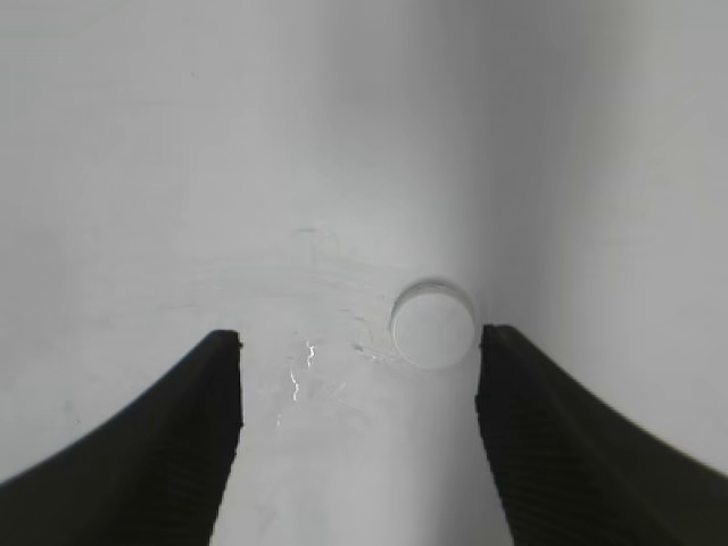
Question: What's the front-to-back distance from the spot at x=526, y=413 to the cap at x=433, y=328, relative to the camera? Answer in m.
Answer: 0.165

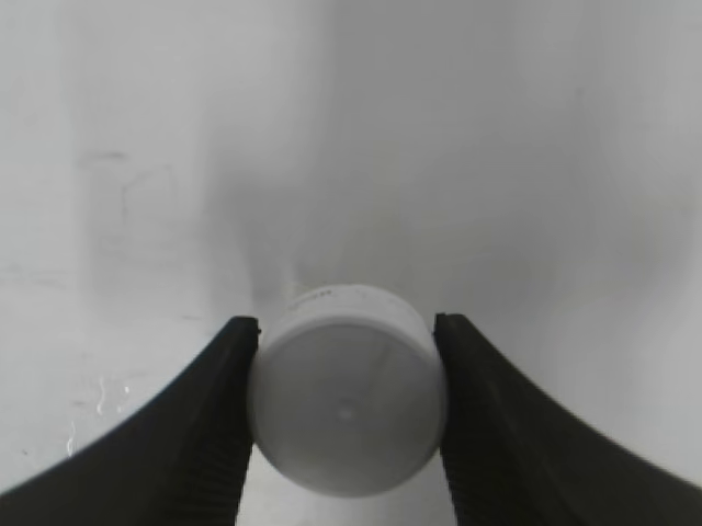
Question: What's the front-to-back distance from the spot at x=263, y=68 to the spot at x=658, y=445, relative to the camera? Answer in m.
Answer: 0.023

